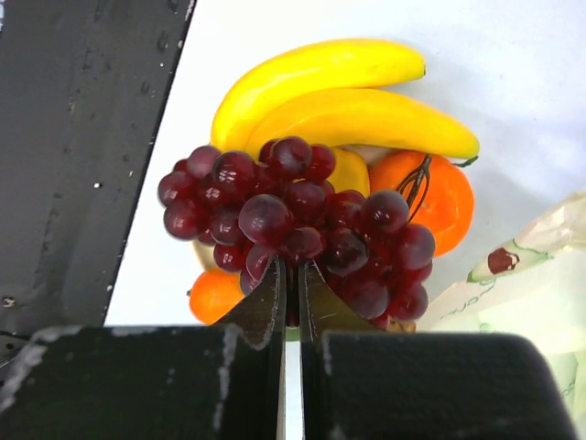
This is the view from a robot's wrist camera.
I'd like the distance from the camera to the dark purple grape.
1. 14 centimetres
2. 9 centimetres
1
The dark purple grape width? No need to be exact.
2 centimetres
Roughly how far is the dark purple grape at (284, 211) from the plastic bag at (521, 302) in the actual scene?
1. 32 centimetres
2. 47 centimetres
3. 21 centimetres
1
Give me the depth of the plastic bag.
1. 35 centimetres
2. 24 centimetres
1
